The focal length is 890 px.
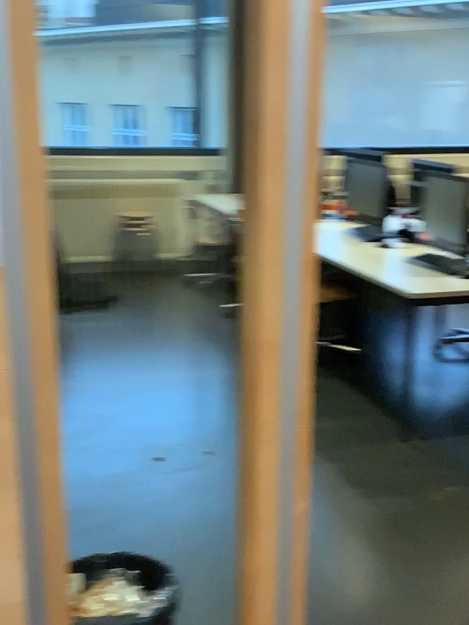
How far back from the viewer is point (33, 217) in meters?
1.66

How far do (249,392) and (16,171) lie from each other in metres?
0.66

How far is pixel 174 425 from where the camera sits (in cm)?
427

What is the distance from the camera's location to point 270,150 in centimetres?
175

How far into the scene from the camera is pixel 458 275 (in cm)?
439

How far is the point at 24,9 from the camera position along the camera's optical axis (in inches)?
61.2

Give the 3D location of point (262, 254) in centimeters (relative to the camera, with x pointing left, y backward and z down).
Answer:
(-6, -180, -12)

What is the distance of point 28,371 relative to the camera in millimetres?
1699

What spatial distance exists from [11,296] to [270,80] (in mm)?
637

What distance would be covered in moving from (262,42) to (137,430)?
279cm

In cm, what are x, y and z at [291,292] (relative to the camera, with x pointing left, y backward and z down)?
(-12, -183, -4)

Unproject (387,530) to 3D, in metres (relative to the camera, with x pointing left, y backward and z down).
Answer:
(-0.58, -3.30, 0.82)

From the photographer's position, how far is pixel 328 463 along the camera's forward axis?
3.89 metres

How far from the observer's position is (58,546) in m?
1.84

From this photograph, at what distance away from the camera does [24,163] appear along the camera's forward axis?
63.5 inches
